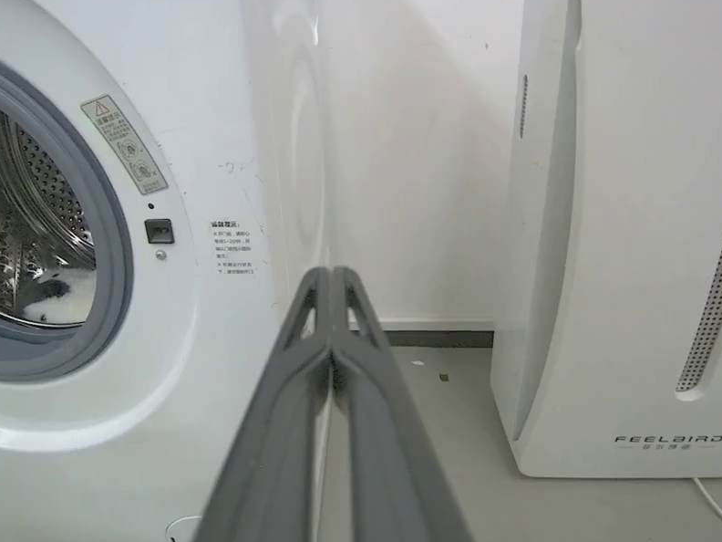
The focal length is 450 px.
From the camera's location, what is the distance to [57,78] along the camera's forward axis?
31.5 cm

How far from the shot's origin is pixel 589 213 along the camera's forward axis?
0.493 m

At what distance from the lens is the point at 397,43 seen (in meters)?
0.749

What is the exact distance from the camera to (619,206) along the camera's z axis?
48.7 centimetres

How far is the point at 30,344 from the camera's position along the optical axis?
47.7 centimetres

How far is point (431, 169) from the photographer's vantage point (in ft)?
2.754

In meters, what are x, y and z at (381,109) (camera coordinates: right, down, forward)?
(0.036, -0.289, 0.797)

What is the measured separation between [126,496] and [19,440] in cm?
13.5

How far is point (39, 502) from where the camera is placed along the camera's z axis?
50.8cm

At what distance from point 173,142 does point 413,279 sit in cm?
68.3

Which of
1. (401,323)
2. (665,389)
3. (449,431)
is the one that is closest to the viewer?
(665,389)

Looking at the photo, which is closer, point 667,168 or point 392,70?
point 667,168

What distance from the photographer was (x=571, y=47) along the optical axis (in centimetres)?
45.1

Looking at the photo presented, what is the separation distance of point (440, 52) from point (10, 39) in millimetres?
630

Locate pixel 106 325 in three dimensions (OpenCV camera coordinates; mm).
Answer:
(-244, 52, 413)

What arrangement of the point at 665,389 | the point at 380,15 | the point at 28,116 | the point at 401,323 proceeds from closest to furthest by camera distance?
the point at 28,116
the point at 665,389
the point at 380,15
the point at 401,323

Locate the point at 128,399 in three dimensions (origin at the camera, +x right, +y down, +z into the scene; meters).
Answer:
(-0.242, 0.134, 0.452)

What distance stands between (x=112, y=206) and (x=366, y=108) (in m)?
0.542

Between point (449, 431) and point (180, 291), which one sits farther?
point (449, 431)

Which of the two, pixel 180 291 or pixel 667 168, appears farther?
pixel 667 168

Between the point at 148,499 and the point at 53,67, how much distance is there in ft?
1.473

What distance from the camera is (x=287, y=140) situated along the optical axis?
0.426 meters

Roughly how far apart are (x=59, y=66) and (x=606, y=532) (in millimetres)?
820
